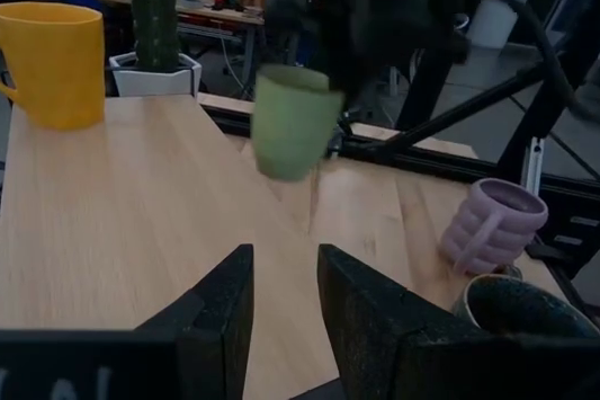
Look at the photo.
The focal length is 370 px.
Operator: The gripper is over the orange-yellow mug at (46,34) and must go to the lilac mug at (501,214). Which way across the image should it move, left or right?
Robot: Right
Operator: If the items were numbered upward starting from the bottom of the picture, which of the lilac mug at (501,214) or the orange-yellow mug at (46,34) gets the larger number?
Robot: The orange-yellow mug
Operator: If a sideways scanning beam hits the lilac mug at (501,214) after the orange-yellow mug at (46,34), is it travelling toward the left or right?
Robot: Right
